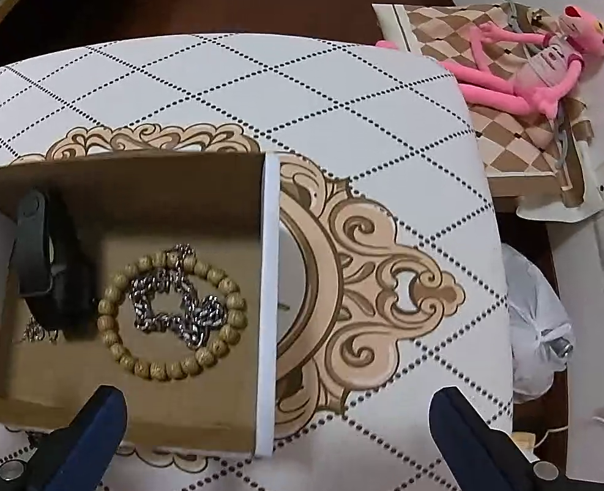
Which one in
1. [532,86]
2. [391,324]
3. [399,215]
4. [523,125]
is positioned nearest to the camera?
[391,324]

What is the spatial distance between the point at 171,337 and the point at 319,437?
9.5 cm

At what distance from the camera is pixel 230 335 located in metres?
0.19

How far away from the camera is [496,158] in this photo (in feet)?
1.83

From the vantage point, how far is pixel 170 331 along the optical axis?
191 millimetres

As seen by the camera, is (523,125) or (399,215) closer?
(399,215)

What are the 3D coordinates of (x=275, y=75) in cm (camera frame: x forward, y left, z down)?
(27.0, 1.8, -13.1)

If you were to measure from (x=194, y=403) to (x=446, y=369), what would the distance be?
0.468ft

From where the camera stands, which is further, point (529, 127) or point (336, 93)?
point (529, 127)

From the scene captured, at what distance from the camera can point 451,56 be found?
627 millimetres

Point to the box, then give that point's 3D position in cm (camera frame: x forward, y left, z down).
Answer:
[271, 296], at (13.3, 1.1, 1.8)

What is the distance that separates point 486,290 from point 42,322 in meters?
0.26

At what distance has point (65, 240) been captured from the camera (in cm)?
17.1

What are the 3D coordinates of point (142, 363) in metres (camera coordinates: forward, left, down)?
(0.179, 0.084, 0.061)

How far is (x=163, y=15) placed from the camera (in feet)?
3.12

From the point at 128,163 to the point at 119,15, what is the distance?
1.18 metres

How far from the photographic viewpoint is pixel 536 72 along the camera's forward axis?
52.9 cm

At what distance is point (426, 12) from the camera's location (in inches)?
26.10
